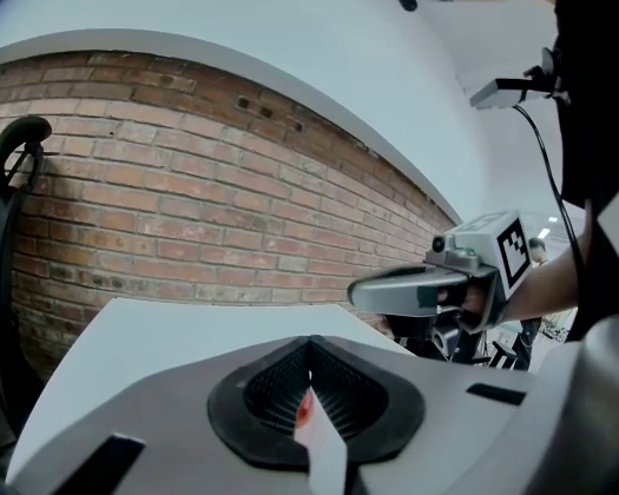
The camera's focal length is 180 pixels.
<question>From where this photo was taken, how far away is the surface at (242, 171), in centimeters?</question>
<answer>Estimated at 48.6 cm.</answer>
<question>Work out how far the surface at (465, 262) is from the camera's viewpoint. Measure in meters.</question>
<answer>The surface at (465, 262) sits about 0.139 m away.</answer>
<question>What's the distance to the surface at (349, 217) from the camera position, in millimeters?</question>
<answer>723 mm, roughly.</answer>
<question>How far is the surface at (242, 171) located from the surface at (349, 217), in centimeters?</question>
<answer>The distance is about 44.4 cm.</answer>
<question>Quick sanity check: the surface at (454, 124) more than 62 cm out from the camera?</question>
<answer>yes</answer>
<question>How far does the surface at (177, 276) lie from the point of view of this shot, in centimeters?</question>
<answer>Around 43.6 cm.</answer>
